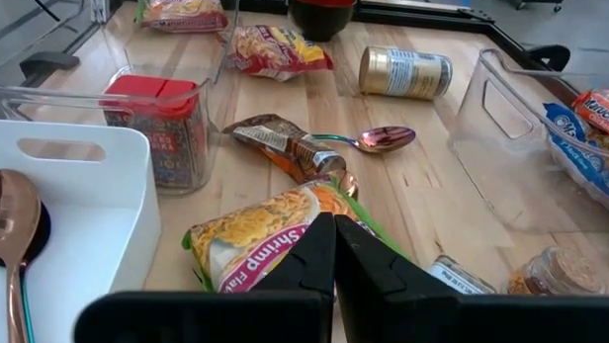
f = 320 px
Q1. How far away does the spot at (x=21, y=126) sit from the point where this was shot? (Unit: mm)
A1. 208 millimetres.

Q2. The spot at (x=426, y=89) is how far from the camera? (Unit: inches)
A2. 16.7 inches.

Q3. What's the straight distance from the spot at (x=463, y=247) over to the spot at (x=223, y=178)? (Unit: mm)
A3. 223 millimetres.

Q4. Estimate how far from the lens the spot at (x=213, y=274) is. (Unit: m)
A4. 0.199 metres.

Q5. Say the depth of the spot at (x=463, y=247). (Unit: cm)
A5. 27.7 centimetres.

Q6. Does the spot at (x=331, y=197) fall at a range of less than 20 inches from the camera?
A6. Yes.

